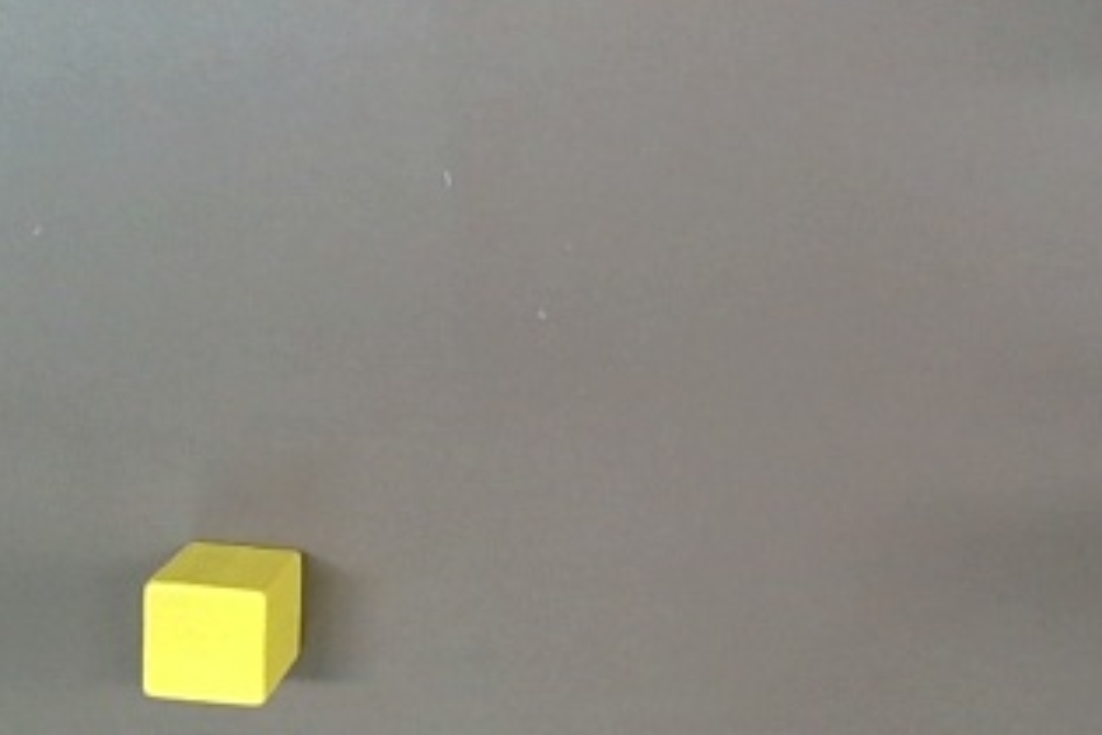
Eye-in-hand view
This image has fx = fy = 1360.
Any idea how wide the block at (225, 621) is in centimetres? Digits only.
6.3
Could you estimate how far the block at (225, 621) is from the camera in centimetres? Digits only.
53.3
